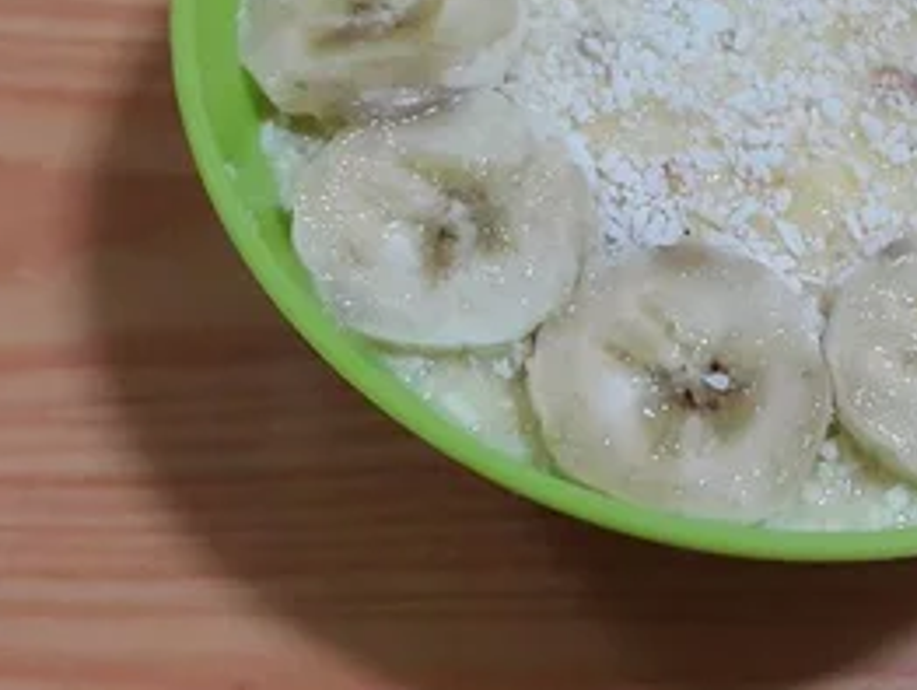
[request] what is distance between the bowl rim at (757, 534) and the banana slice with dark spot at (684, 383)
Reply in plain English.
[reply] About 23 millimeters, straight-line.
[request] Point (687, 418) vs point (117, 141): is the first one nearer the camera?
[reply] Yes.
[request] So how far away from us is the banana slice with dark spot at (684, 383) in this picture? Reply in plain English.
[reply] Its depth is about 308 millimeters.
